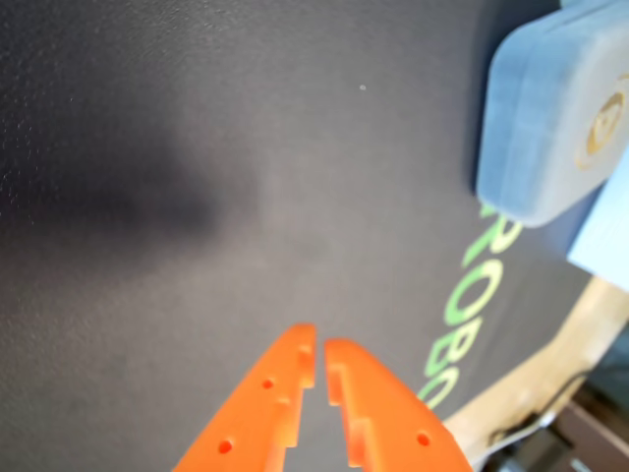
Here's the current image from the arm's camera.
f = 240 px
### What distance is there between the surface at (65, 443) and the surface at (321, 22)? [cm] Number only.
26.6

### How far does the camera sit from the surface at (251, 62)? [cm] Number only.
10.3

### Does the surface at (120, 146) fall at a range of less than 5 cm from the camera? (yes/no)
No

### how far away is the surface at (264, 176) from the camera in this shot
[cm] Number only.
12.7

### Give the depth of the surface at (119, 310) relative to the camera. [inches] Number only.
4.8

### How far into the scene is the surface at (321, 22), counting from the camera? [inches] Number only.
4.3

